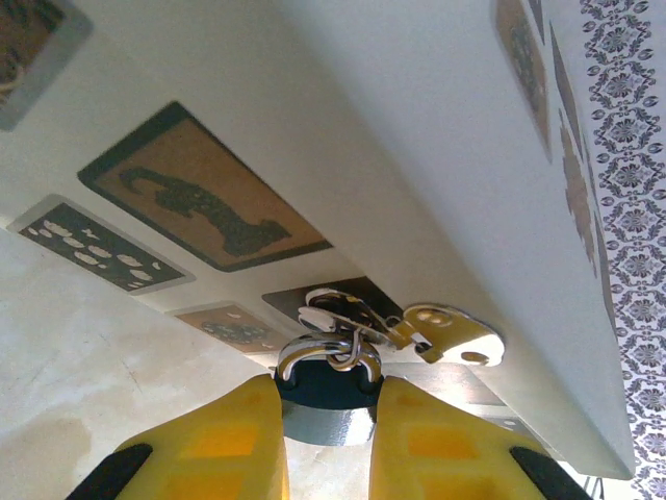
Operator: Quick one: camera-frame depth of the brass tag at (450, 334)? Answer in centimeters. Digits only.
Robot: 6.7
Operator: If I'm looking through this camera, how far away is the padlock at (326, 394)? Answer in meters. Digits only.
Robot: 0.088
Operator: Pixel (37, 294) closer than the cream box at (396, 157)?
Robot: Nope.
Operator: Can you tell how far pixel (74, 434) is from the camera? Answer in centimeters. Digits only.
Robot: 10.3
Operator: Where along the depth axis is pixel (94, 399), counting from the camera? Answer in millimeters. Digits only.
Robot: 107
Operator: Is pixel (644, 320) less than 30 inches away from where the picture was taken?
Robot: Yep.
